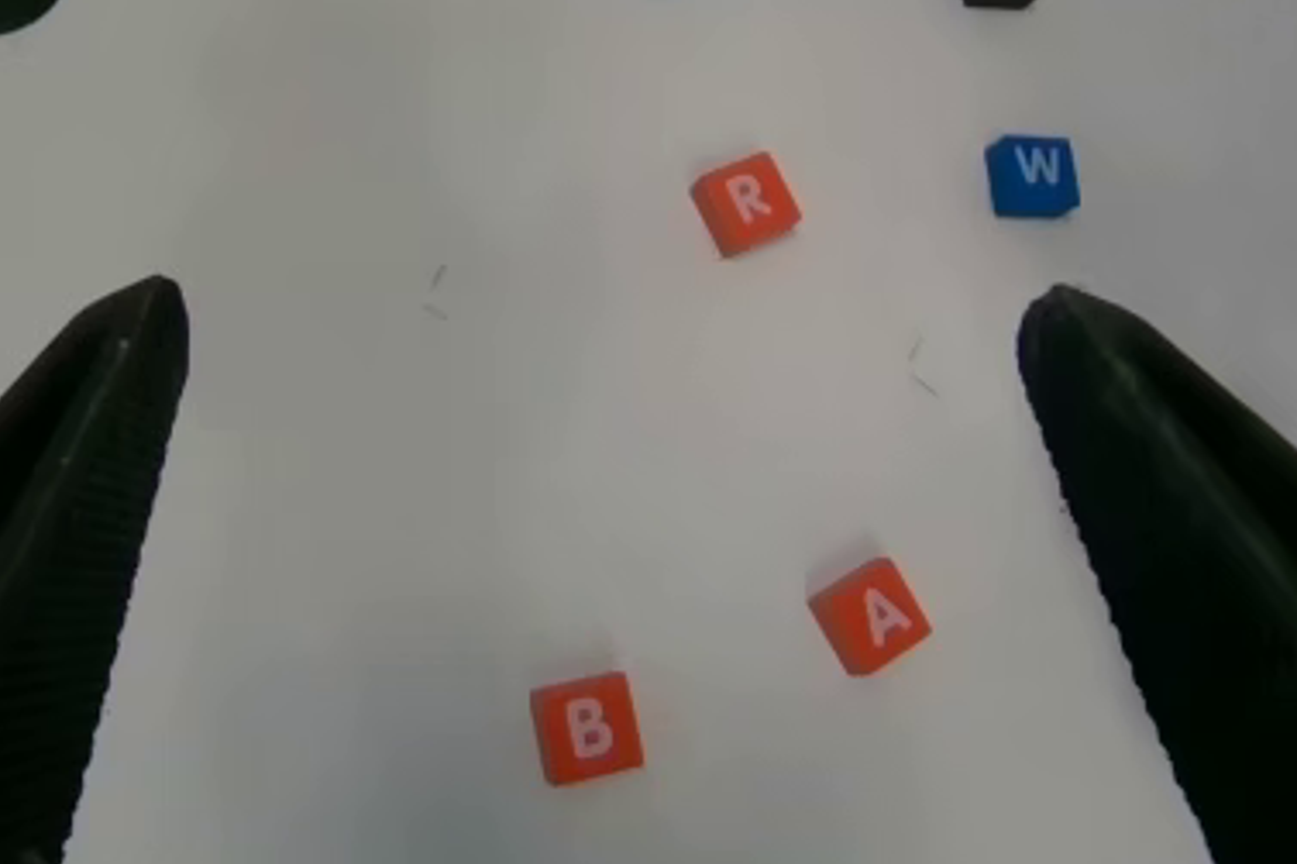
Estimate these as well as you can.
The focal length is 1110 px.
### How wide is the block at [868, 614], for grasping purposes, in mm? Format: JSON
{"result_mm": 32}

